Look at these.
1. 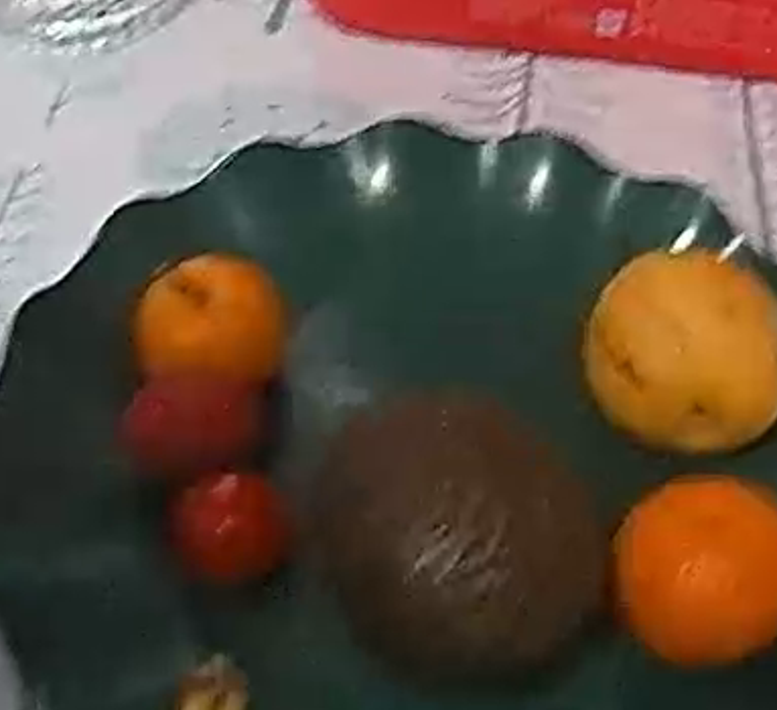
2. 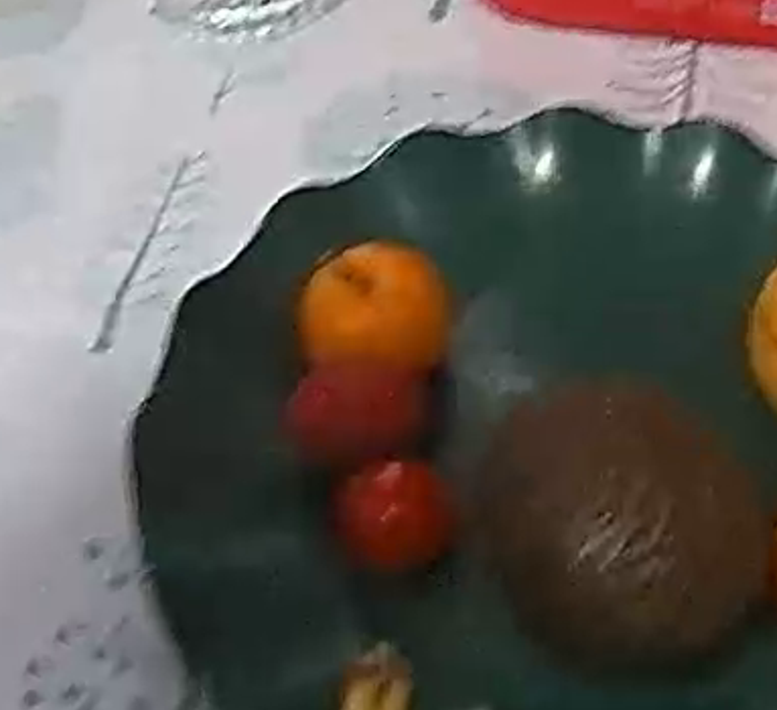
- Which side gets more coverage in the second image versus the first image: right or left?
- Left
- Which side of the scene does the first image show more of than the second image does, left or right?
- Right
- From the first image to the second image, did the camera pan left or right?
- Left
